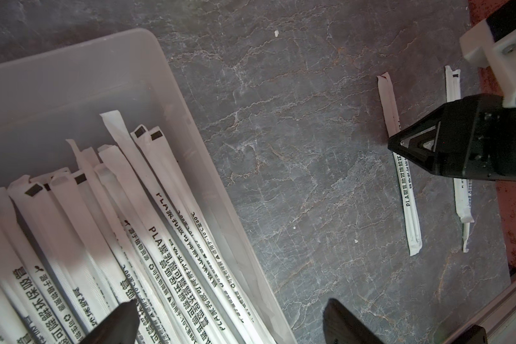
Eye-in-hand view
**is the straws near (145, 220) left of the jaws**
yes

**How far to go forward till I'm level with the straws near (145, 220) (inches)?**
3.1

